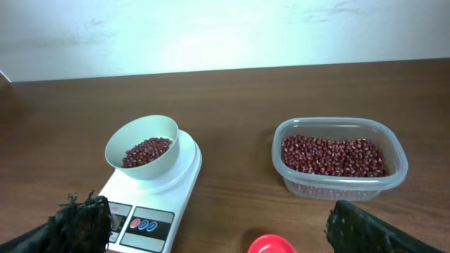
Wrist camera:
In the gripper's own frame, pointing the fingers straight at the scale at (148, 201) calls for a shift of 0.118 meters left and 0.182 meters down.
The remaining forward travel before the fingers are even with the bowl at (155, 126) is 0.307 meters.
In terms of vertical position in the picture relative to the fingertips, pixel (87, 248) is further down.
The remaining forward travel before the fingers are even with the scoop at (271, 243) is 0.119 meters.
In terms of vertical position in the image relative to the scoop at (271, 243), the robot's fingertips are further up.
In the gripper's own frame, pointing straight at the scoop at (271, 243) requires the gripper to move down.
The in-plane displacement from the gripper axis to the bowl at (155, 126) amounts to 0.125 meters left and 0.102 meters down.
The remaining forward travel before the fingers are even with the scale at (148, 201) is 0.201 meters.
